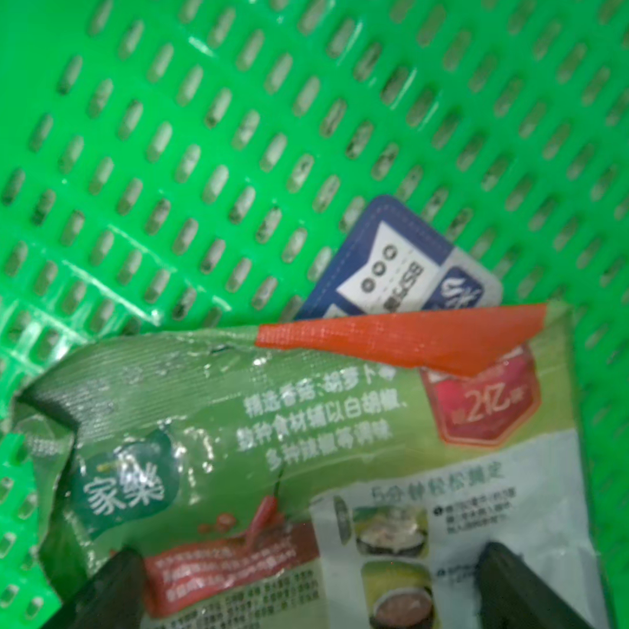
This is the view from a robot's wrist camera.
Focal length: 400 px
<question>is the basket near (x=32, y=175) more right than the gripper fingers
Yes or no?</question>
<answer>No</answer>
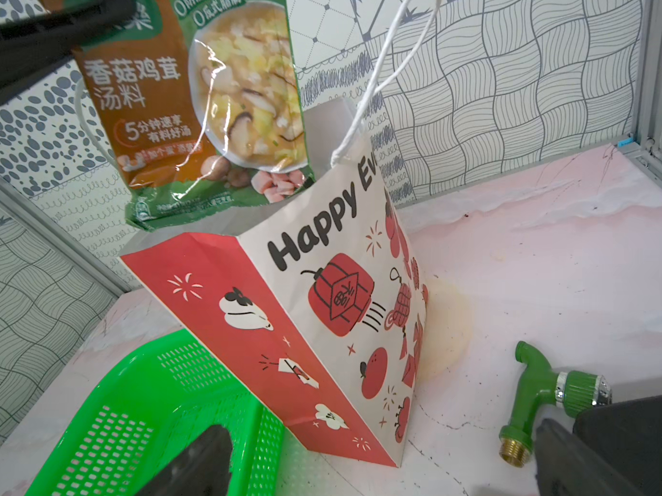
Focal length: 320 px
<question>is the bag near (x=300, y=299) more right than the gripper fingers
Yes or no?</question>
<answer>No</answer>
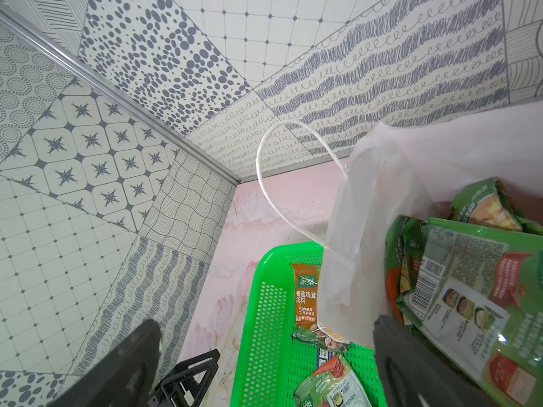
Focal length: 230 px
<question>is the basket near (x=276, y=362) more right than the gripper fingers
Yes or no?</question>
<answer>Yes</answer>
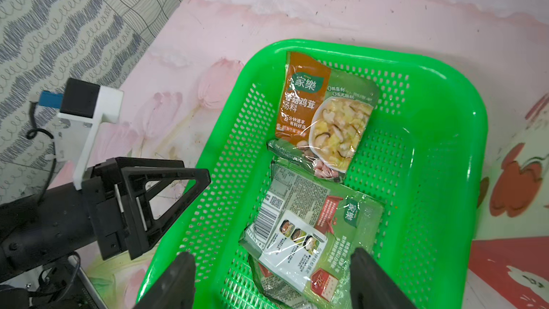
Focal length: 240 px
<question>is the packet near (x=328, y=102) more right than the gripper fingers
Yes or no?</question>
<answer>Yes</answer>
